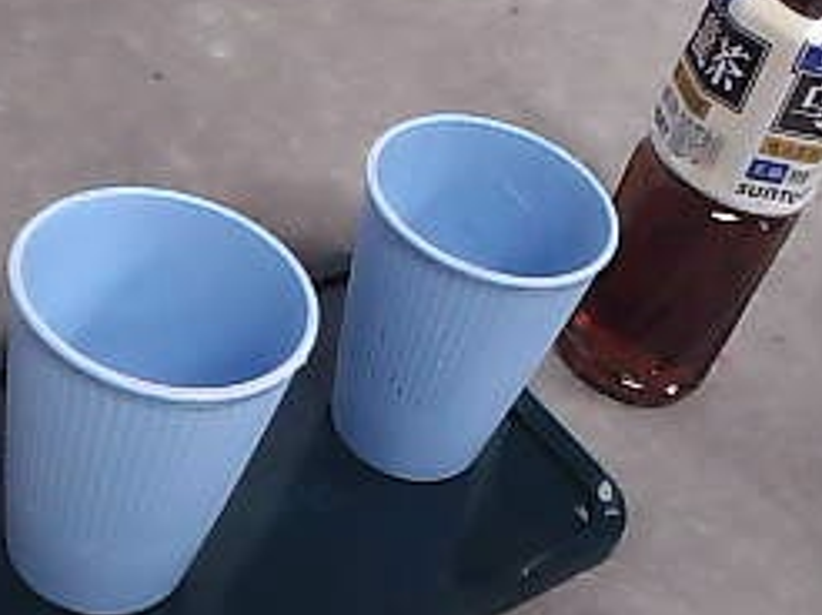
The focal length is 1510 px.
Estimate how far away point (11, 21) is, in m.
0.666
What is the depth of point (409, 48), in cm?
75.5
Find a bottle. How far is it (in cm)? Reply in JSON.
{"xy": [790, 48], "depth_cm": 49.7}
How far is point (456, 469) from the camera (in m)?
0.536
